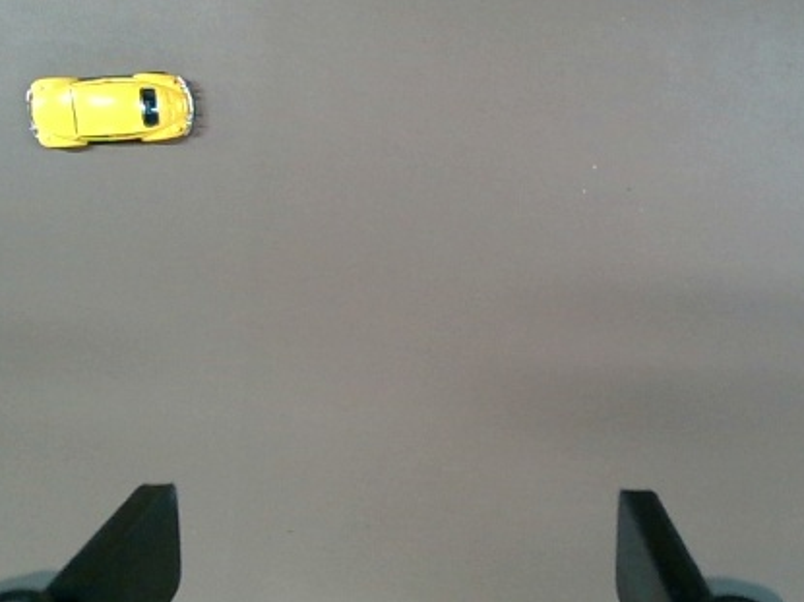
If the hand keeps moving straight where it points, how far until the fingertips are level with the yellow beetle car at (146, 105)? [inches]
13.7 inches along the approach axis.
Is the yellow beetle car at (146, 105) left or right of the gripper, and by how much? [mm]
Roughly 191 millimetres left for the yellow beetle car at (146, 105).
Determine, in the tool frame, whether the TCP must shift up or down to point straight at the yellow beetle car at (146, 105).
For pointing at the yellow beetle car at (146, 105), the required vertical shift in the gripper's frame is up.
